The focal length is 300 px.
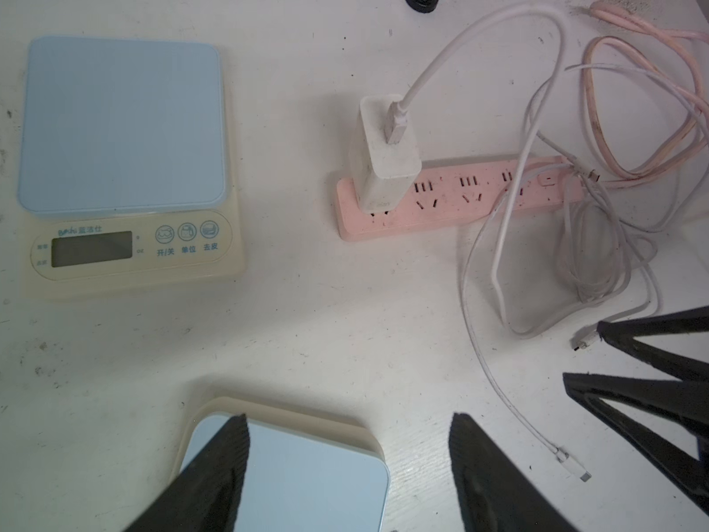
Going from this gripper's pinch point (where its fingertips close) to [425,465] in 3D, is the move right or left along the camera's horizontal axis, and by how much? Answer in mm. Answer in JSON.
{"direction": "right", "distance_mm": 55}

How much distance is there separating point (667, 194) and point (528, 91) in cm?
19.0

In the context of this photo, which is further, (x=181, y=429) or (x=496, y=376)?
(x=496, y=376)

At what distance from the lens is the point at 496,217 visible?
0.28 m

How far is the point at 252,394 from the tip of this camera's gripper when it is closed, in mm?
146

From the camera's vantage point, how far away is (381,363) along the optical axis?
239 millimetres

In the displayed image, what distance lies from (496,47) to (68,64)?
15.46 inches

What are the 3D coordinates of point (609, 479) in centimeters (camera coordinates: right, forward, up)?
(21.6, 25.7, -16.9)

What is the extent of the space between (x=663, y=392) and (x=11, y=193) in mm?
417

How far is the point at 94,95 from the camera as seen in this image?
0.667ft

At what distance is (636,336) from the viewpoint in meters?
0.20

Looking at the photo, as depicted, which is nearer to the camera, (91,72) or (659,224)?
(91,72)

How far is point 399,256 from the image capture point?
0.26 metres

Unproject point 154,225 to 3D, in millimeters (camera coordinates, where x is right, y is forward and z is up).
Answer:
(-141, 208, 27)

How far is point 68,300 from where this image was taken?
0.21m

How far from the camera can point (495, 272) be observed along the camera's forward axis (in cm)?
27.2

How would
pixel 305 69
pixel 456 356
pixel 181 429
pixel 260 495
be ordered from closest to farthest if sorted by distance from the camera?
1. pixel 260 495
2. pixel 181 429
3. pixel 456 356
4. pixel 305 69

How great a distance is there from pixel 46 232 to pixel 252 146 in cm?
15.1

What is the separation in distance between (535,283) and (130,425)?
1.111ft

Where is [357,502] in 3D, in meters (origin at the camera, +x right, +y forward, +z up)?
(0.002, 0.186, -0.136)

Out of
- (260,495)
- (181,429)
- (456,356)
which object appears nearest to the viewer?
(260,495)

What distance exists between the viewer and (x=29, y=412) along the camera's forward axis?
0.19 metres

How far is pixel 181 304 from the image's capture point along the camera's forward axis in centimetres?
22.0

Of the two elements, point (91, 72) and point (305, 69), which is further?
point (305, 69)

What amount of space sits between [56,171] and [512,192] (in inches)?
12.93

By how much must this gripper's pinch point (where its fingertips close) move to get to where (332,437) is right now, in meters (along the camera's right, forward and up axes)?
(-0.014, 0.104, -0.058)

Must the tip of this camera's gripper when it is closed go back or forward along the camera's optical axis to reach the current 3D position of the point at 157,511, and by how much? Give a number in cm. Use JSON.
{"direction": "back", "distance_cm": 3.5}
